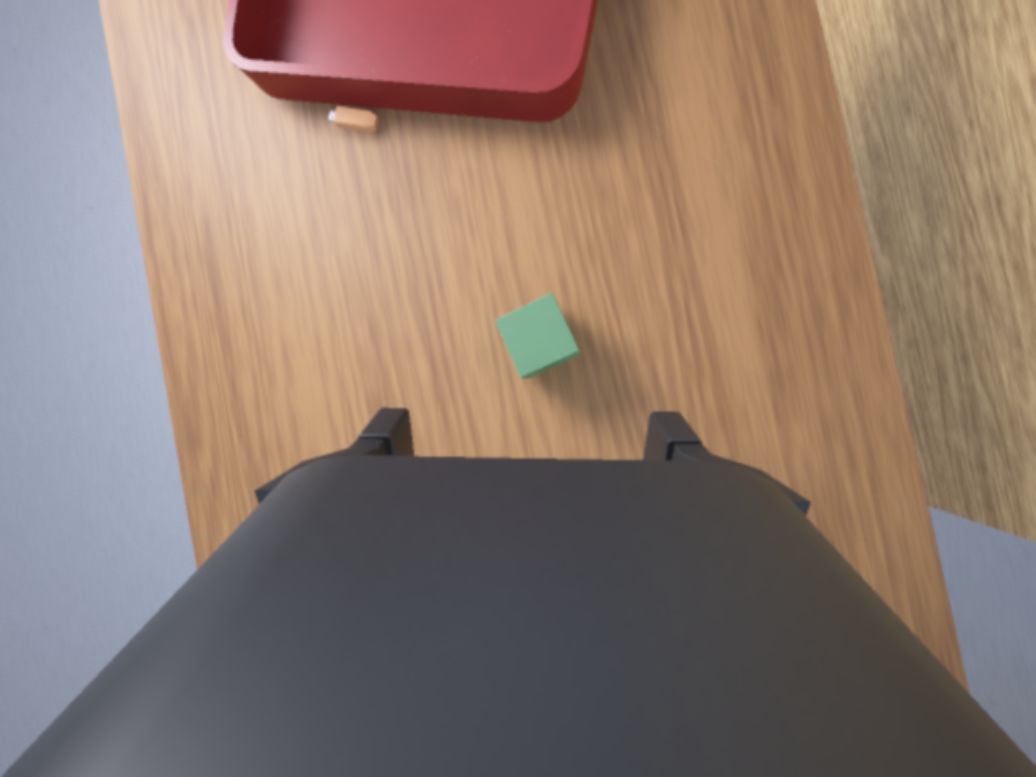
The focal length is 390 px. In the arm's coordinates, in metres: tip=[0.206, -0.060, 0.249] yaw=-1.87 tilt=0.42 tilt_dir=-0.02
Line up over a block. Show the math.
Block: at (538, 337)
Going straight down, the gripper lands at: (555, 411)
Error right in the image ~ -0.009 m
Error up in the image ~ 0.052 m
Image right, in the arm's axes = (cos(yaw), sin(yaw)) = (cos(-1.87), sin(-1.87)) = (-0.295, -0.956)
Image up, in the arm's axes = (-sin(yaw), cos(yaw)) = (0.956, -0.295)
Move = error right * image right + error up * image up = -0.009 * (-0.295, -0.956) + 0.052 * (0.956, -0.295) = (0.052, -0.007) m
Target = tip + move = (0.206, -0.060) + (0.052, -0.007) = (0.258, -0.067) m
Distance to move = sqrt(0.052**2 + (-0.007)**2) = 0.052 m
Lined up before moving (within 0.02 m)? 0.052 >= 0.02, so no
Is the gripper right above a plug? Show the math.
Plug: at (355, 118)
Going straight down, the gripper lands at: (555, 411)
Error right in the image ~ -0.162 m
Error up in the image ~ 0.233 m
Image right, in the arm's axes = (cos(yaw), sin(yaw)) = (cos(-1.87), sin(-1.87)) = (-0.295, -0.956)
Image up, in the arm's axes = (-sin(yaw), cos(yaw)) = (0.956, -0.295)
Move = error right * image right + error up * image up = -0.162 * (-0.295, -0.956) + 0.233 * (0.956, -0.295) = (0.271, 0.086) m
Target = tip + move = (0.206, -0.060) + (0.271, 0.086) = (0.477, 0.026) m
Distance to move = sqrt(0.271**2 + 0.086**2) = 0.284 m
Lined up (within 0.02 m)? 0.284 >= 0.02, so no
